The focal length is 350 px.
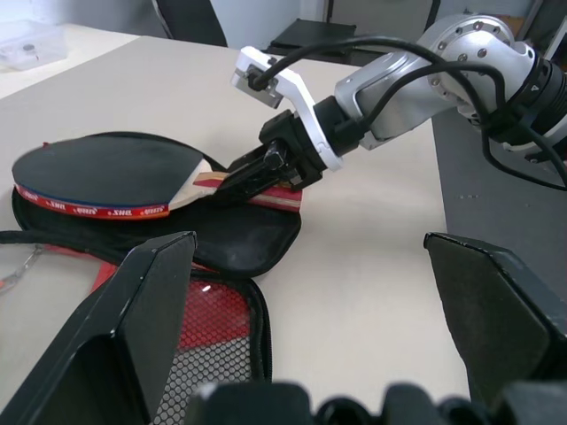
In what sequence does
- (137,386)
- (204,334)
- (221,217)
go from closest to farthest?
(137,386), (204,334), (221,217)

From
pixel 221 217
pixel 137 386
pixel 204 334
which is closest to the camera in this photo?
pixel 137 386

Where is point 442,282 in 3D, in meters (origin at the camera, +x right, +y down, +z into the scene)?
(0.044, 0.018, 0.096)

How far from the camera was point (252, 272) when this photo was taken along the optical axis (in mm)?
257

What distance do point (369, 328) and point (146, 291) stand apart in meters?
0.206

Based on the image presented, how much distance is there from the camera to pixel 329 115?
0.261 meters

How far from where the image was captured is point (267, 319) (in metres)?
0.228

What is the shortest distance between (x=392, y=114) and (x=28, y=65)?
2.090ft

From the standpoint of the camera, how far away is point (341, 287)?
10.61 inches

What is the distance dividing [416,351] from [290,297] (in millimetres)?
94

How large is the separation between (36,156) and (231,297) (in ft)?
0.766

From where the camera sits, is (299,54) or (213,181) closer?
(299,54)

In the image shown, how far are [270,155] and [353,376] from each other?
6.33 inches

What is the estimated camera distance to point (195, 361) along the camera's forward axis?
0.675 feet

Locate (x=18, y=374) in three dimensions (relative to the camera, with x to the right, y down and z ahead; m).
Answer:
(-0.157, 0.095, 0.205)

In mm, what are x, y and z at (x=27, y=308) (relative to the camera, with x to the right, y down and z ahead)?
(-175, 64, 237)

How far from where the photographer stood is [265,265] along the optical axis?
0.264m

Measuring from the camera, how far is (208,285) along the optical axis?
0.250 metres

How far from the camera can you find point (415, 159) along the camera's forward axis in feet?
1.338

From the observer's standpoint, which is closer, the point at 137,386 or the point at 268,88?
the point at 137,386

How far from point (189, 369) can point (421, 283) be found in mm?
179

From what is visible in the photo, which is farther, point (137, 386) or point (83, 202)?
point (83, 202)

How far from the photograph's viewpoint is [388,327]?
0.243m
